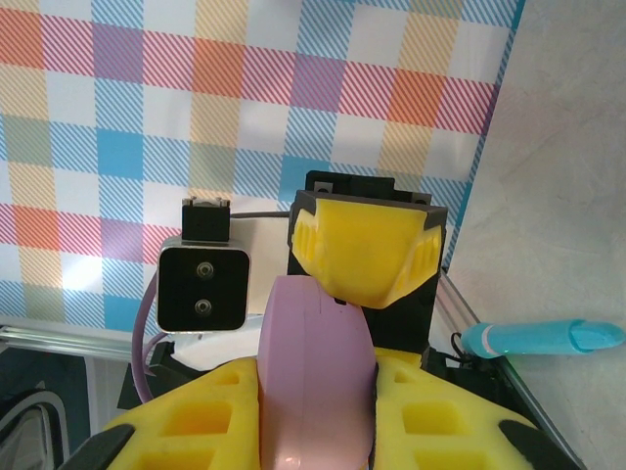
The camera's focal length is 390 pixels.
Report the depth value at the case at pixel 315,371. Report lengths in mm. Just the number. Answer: 81
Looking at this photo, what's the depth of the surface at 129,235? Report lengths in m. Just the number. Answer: 0.78
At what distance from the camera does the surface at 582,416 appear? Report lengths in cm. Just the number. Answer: 36
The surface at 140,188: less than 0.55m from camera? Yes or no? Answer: No
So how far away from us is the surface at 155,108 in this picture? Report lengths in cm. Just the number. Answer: 69
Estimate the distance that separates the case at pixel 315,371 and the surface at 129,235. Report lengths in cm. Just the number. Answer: 79
